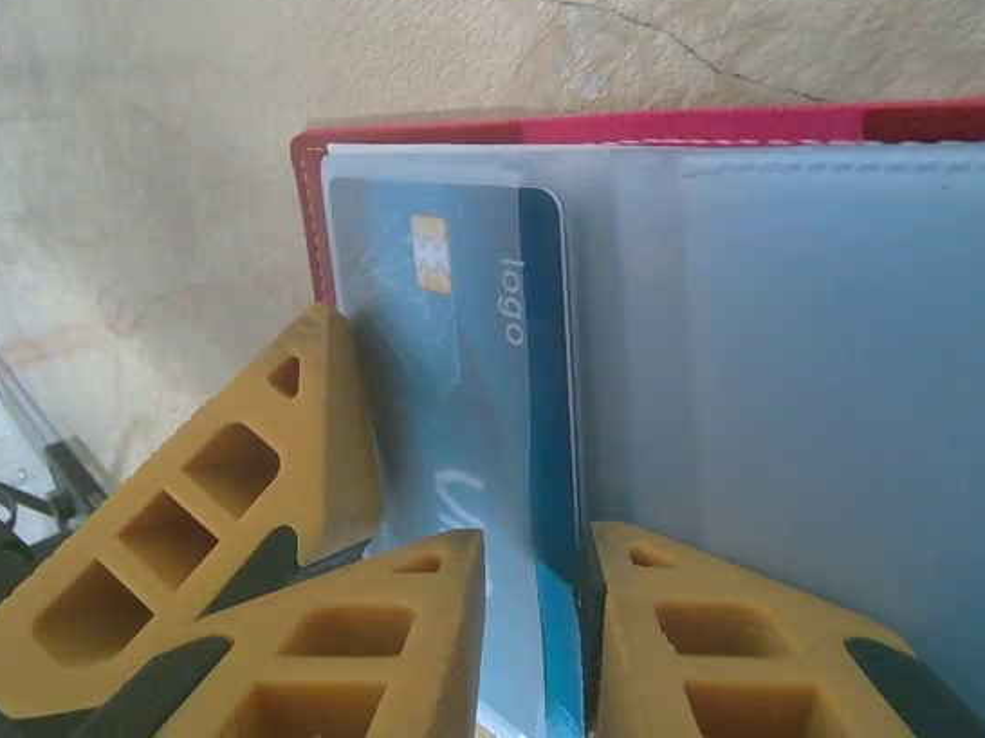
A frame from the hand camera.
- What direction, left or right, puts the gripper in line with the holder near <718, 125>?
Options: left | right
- right
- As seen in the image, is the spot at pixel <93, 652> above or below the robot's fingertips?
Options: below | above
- below
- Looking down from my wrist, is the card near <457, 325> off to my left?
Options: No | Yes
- Yes
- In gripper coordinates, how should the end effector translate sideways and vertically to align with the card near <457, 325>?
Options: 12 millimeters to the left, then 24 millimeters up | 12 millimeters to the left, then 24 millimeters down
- 12 millimeters to the left, then 24 millimeters up
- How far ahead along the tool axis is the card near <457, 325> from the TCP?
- 20 millimeters
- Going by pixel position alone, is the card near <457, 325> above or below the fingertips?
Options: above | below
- above
